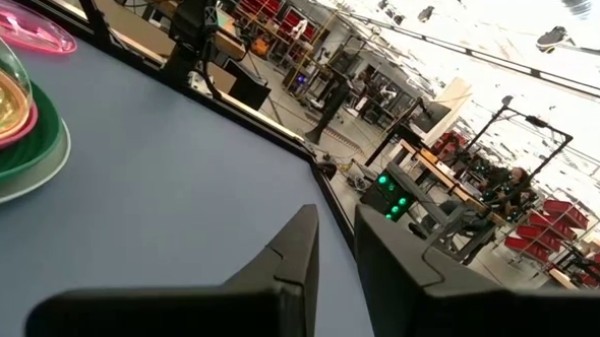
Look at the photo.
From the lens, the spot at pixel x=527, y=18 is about 353.9 cm away.
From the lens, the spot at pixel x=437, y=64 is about 502.3 cm away.
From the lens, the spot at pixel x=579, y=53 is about 332.1 cm away.
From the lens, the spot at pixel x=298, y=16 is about 521.0 cm away.
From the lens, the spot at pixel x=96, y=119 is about 44.9 cm away.
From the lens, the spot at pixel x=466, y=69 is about 476.2 cm away.
